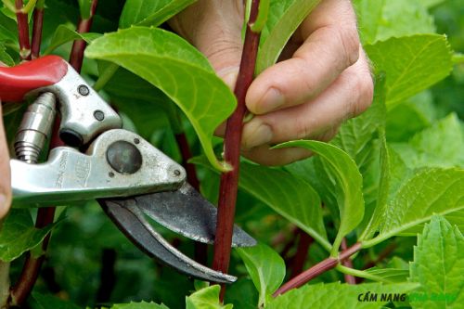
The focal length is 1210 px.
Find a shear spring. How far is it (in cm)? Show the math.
Pixel: (35, 128)
Endpoints: (23, 160), (49, 92)
Apparent size = √((49 - 23)² + (160 - 92)²) = 73 px
Real size ≈ 2.9 cm
Depth = focal length · real size / apparent size = 1210 · 2.9 / 73 = 48.1 cm
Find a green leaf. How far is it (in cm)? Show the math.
Pixel: (173, 75)
Endpoints: (113, 32), (225, 118)
Apparent size = √((225 - 113)² + (118 - 32)²) = 141 px
Real size ≈ 4.9 cm
Depth = focal length · real size / apparent size = 1210 · 4.9 / 141 = 42.0 cm
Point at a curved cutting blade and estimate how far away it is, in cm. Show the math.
Pixel: (156, 240)
Endpoints: (99, 199), (231, 282)
Apparent size = √((231 - 99)² + (282 - 199)²) = 156 px
Real size ≈ 6.2 cm
Depth = focal length · real size / apparent size = 1210 · 6.2 / 156 = 48.1 cm
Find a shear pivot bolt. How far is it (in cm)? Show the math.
Pixel: (123, 157)
Endpoints: (108, 148), (139, 167)
Apparent size = √((139 - 108)² + (167 - 148)²) = 36 px
Real size ≈ 1.5 cm
Depth = focal length · real size / apparent size = 1210 · 1.5 / 36 = 50.4 cm
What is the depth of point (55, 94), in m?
0.48
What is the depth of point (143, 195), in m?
0.49
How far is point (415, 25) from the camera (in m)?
0.66
